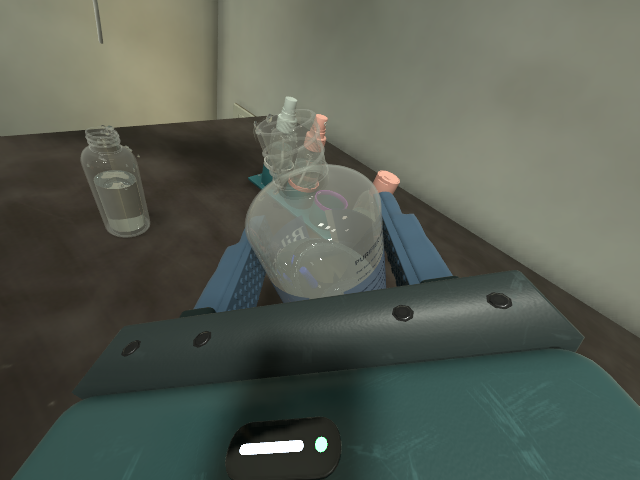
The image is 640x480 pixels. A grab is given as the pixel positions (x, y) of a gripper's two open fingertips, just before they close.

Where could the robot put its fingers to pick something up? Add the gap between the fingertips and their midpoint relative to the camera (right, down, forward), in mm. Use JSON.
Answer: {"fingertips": [[63, 170], [151, 165]], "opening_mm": 55, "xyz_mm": [-164, -57, 198]}

